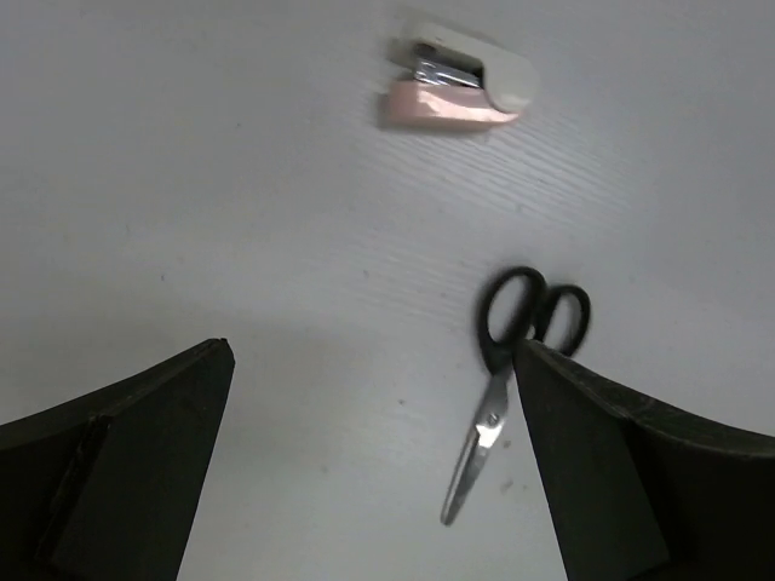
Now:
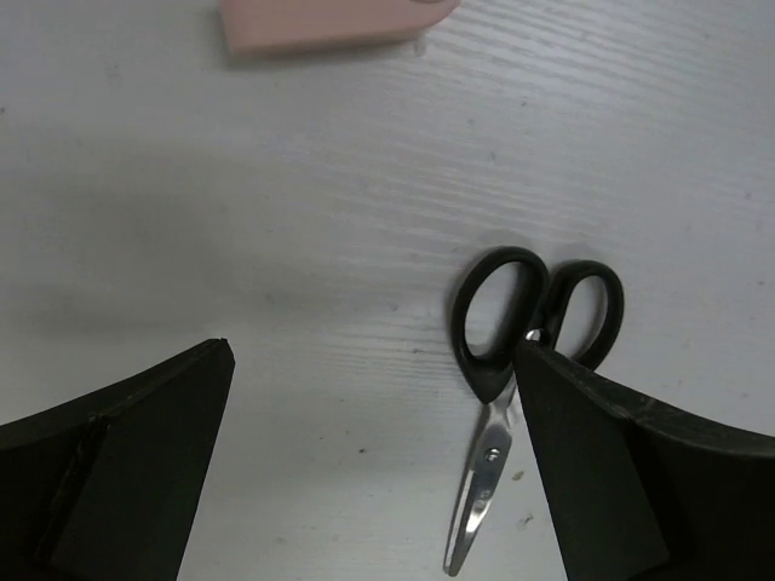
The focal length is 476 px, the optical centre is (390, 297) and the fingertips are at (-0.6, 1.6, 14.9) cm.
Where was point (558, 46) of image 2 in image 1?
[564, 152]
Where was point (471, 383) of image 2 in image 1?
[486, 358]
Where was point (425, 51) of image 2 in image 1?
[489, 140]
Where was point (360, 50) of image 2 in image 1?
[454, 132]
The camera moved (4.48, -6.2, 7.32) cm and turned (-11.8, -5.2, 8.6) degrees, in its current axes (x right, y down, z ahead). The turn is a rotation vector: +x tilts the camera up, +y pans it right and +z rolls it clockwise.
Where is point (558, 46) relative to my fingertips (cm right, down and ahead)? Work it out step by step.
Same point in image 1: (564, 152)
Lens distortion: small
Corrected for the turn = (564, 152) rotated by (11.8, 5.2, -8.6) degrees = (600, -5)
Disparity in y = -5 - 46 = -51 px
Pixels from centre = -5 - 297 = -302 px
Depth = (focal length * move down - pixels from centre * move ahead) / disparity = (476 * (-6.2) - (-302) * 7.32) / (-51) = (-2951.2 - (-2210.64)) / (-51) = -740.56 / (-51) = 14.5 cm
Right of the camera ≈ 5.2 cm
Down from the camera ≈ -7.8 cm
Offset = (right, down, depth) - fingertips = (5.2, -7.8, 14.5) - (-0.6, 1.6, 14.9) = (5.8, -9.4, -0.4) cm
Between the fingers? no
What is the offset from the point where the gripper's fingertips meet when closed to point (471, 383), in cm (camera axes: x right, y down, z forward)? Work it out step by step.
Same point in image 1: (486, 358)
Lens distortion: small
Corrected for the turn = (486, 358) rotated by (11.8, 5.2, -8.6) degrees = (533, 241)
Disparity in y = 241 - 383 = -142 px
Pixels from centre = 241 - 297 = -56 px
Depth = (focal length * move down - pixels from centre * move ahead) / disparity = (476 * (-6.2) - (-56) * 7.32) / (-142) = (-2951.2 - (-409.92)) / (-142) = -2541.28 / (-142) = 17.9 cm
Right of the camera = (x - centre x) * depth / focal length = (471 - 390) * 17.9 / 476 = 3.0 cm
Down from the camera = (y - centre y) * depth / focal length = (383 - 297) * 17.9 / 476 = 3.2 cm
Offset = (right, down, depth) - fingertips = (3.0, 3.2, 17.9) - (-0.6, 1.6, 14.9) = (3.6, 1.6, 3.0) cm
Between the fingers? no
